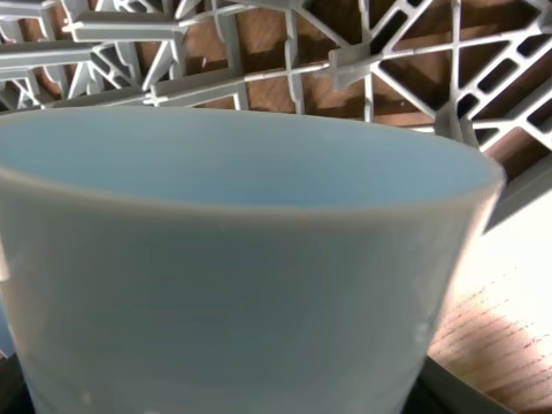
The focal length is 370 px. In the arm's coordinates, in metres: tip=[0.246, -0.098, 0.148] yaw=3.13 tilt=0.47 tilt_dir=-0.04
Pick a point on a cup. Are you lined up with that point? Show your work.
Cup: pixel (245, 253)
Where the gripper would land: (341, 168)
Gap right in the picture ≈ 0.020 m (measured in the arm's xy plane; from this camera angle, the point appears left of the landing spot)
Gap up in the picture ≈ 0.049 m (measured in the arm's xy plane; from this camera angle, the point appears below the landing spot)
Picture right, in the arm's axes = (cos(yaw), sin(yaw)) = (cos(3.13), sin(3.13)) = (-1.000, 0.012)
Picture up, in the arm's axes = (-sin(yaw), cos(yaw)) = (-0.012, -1.000)
Move = gap right · picture right + gap up · picture up = 0.020 · (-1.000, 0.012) + 0.049 · (-0.012, -1.000) = (-0.021, -0.049) m
Target = tip + move = (0.246, -0.098) + (-0.021, -0.049) = (0.225, -0.147) m
Distance to move = √((-0.021)² + (-0.049)²) = 0.053 m
Lined up (within 0.02 m)? 0.053 ≥ 0.02, so no
